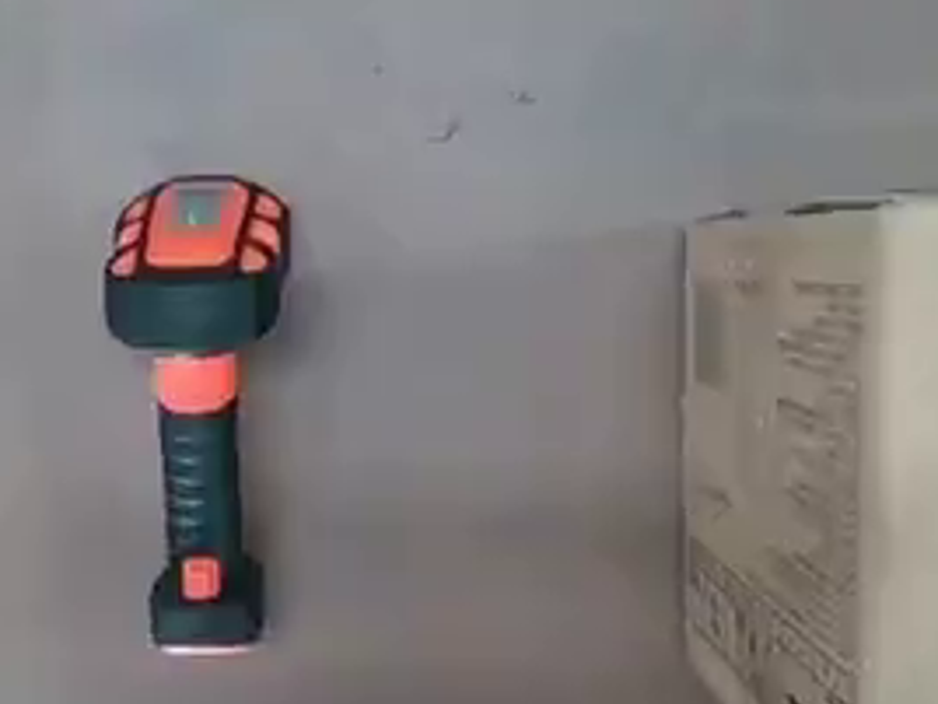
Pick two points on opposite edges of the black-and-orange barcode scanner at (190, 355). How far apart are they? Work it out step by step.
Physical size ≈ 20.2 cm
Edge pixels: (171, 648), (203, 176)
Size in pixels = √((203 - 171)² + (648 - 176)²) = 473 px
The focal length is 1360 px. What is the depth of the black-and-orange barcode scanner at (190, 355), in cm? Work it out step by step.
Distance = focal length × physical size / size in pixels = 1360 × 20.2 / 473 = 58.1 cm
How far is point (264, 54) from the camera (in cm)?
58.1
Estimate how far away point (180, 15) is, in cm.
58.0
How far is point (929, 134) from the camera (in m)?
0.578
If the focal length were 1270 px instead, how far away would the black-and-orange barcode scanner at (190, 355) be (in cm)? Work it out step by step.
Distance = focal length × physical size / size in pixels = 1270 × 20.2 / 473 = 54.2 cm
